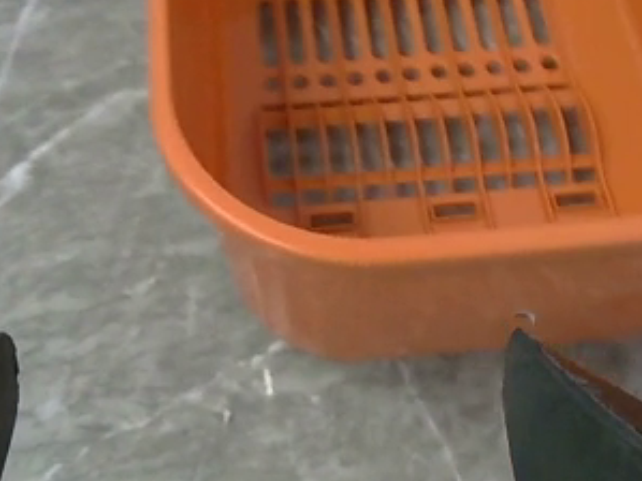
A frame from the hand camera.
how far away is the spot at (617, 5) from the camera in this shot
[mm]
Answer: 502 millimeters
Estimate how far from the lens the spot at (615, 9) is. [mm]
Answer: 502 millimeters
what is distance of the spot at (44, 321) to the camera
[mm]
Answer: 432 millimeters
I want to know how far the spot at (269, 396) is from the spot at (44, 321). [mm]
Answer: 124 millimeters
Tell me the distance from the viewpoint to the spot at (269, 396). [mm]
Answer: 416 millimeters
Looking at this photo, what's the depth of the spot at (121, 331) in mm?
Answer: 430 millimeters
